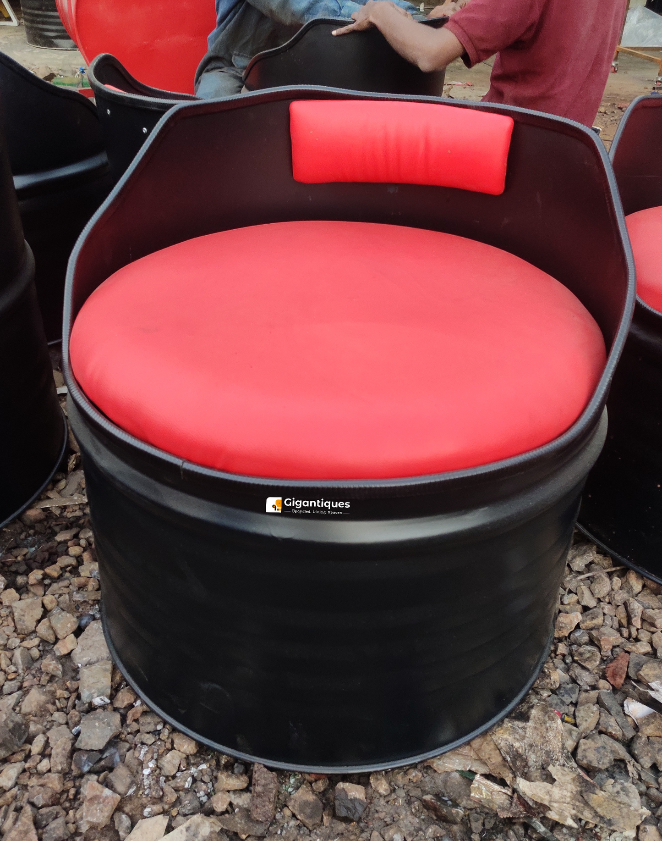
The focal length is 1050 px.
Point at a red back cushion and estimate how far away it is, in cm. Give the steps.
Pixel: (399, 145)
Opposite edges: (292, 136), (506, 152)
Size in the image = √((506 - 292)² + (152 - 136)²) = 215 px
Physical size ≈ 27.0 cm
Depth = focal length · physical size / size in the image = 1050 · 27.0 / 215 = 131.9 cm
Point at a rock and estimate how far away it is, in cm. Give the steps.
Pixel: (263, 794)
Opposite edges: (263, 765), (263, 822)
Size in the image = 822 - 765 = 57 px
Physical size ≈ 6.6 cm
Depth = focal length · physical size / size in the image = 1050 · 6.6 / 57 = 121.6 cm
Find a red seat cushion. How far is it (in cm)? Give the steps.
Pixel: (335, 351)
Opposite edges: (70, 347), (604, 356)
Size in the image = √((604 - 70)² + (356 - 347)²) = 534 px
Physical size ≈ 54.4 cm
Depth = focal length · physical size / size in the image = 1050 · 54.4 / 534 = 107.0 cm
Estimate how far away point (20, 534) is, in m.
1.599
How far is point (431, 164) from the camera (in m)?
1.321
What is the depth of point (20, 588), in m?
1.495
